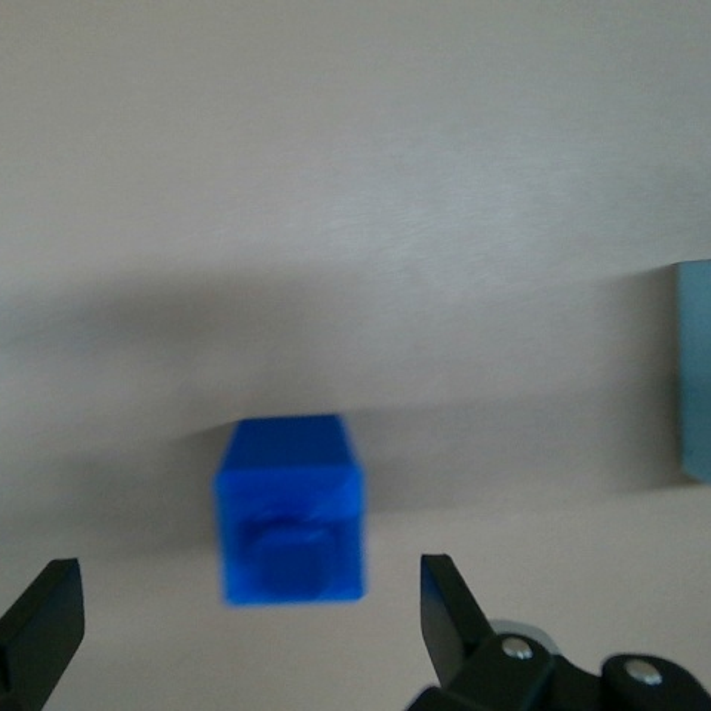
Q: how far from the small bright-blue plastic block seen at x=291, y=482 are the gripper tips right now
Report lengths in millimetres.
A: 29
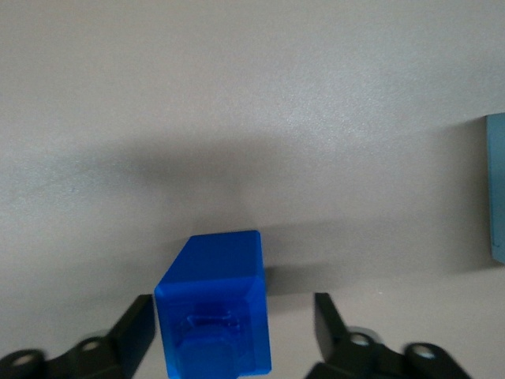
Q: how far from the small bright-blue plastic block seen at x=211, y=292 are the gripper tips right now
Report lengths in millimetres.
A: 34
